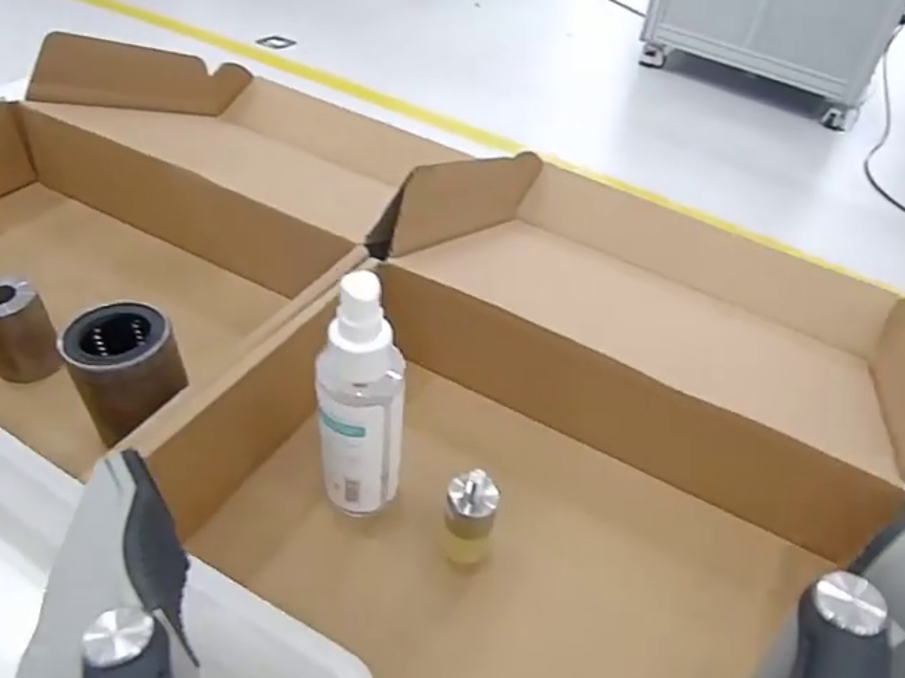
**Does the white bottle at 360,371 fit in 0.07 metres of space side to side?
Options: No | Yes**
Yes

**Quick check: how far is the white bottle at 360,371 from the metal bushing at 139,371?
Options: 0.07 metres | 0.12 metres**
0.12 metres

